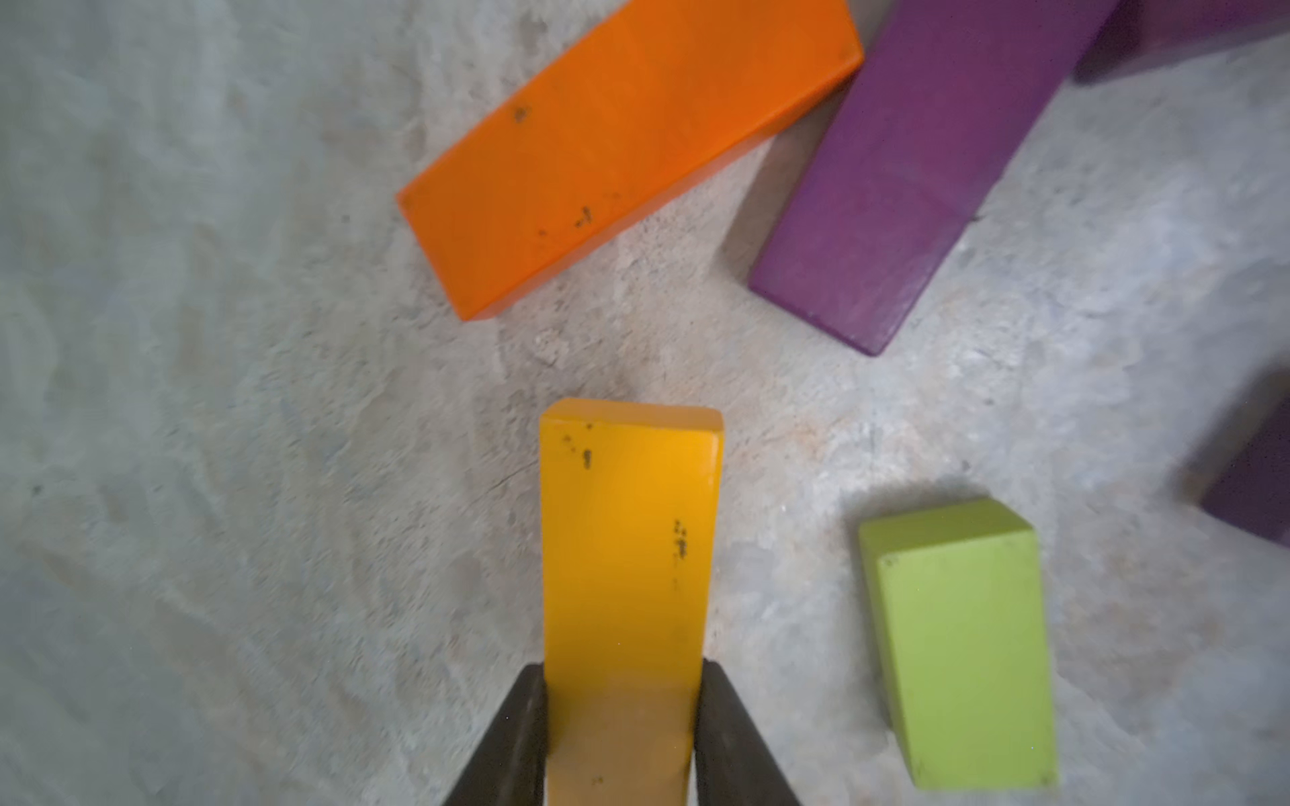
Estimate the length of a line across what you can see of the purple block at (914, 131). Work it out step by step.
True size ~ 2.8 cm
Edges: (850, 89), (992, 184)
Apparent size = sqrt((992 - 850)**2 + (184 - 89)**2) = 171 px
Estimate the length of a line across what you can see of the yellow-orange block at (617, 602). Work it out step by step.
True size ~ 2.7 cm
Edges: (543, 602), (707, 602)
Apparent size = 707 - 543 = 164 px
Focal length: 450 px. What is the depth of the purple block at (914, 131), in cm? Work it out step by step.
Distance from the camera = focal length * true size / apparent size = 450 * 2.8 / 171 = 7.4 cm
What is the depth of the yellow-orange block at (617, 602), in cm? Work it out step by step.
Distance from the camera = focal length * true size / apparent size = 450 * 2.7 / 164 = 7.4 cm
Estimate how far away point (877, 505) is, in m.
0.104
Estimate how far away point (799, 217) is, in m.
0.081
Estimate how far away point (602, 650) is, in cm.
7.7
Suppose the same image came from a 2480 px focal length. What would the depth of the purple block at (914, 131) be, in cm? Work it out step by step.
Distance from the camera = focal length * true size / apparent size = 2480 * 2.8 / 171 = 40.6 cm
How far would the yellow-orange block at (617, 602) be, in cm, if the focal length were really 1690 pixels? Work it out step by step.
Distance from the camera = focal length * true size / apparent size = 1690 * 2.7 / 164 = 27.8 cm
